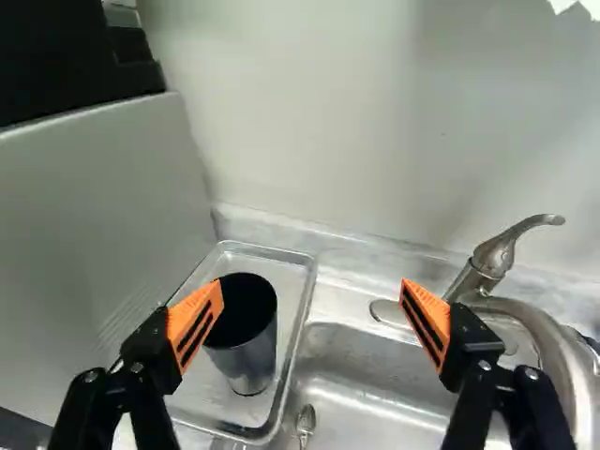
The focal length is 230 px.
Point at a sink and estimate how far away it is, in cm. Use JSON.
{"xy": [370, 370], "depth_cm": 45.9}
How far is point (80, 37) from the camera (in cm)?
20.2
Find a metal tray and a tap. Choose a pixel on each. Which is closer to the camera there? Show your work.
Metal tray: pixel (287, 281), depth: about 47.2 cm
Tap: pixel (488, 266), depth: about 30.7 cm
Comparison: 30.7 < 47.2
Closer to the camera: tap
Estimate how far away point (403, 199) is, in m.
0.41
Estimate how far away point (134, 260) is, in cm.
30.1
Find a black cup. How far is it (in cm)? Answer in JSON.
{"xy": [251, 361], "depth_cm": 23.4}
